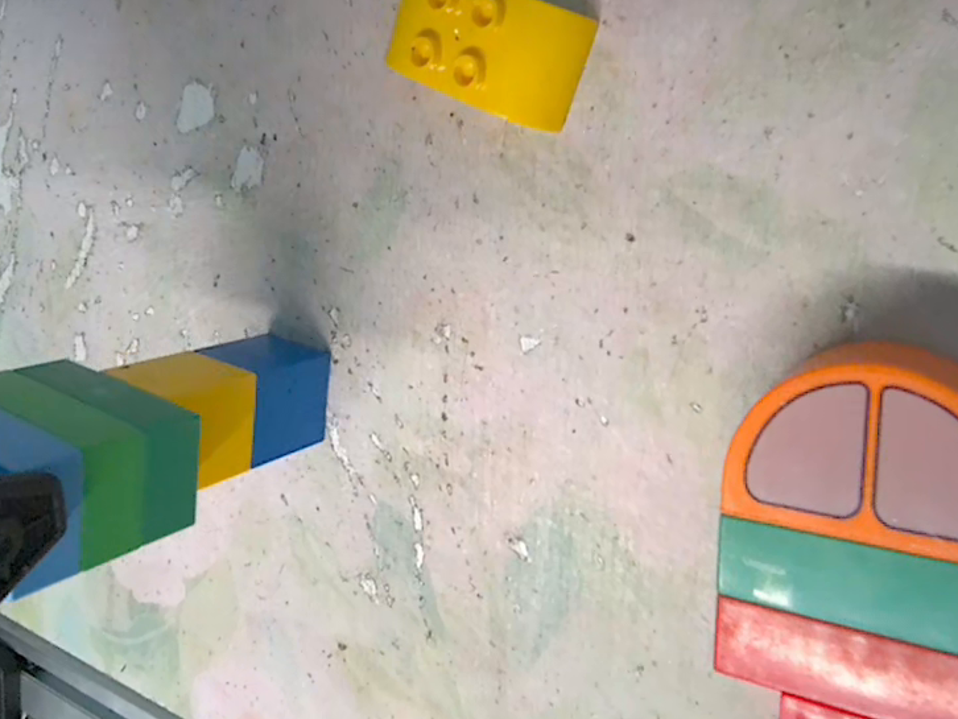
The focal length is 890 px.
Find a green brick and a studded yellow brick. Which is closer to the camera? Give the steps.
Green brick: at (957, 608), depth ≈ 18.5 cm
Studded yellow brick: at (491, 48), depth ≈ 25.1 cm
Compare the depths: 18.5 < 25.1
Closer to the camera: green brick
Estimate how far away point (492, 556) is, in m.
0.289
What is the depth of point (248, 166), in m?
0.336
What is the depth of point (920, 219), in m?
0.212
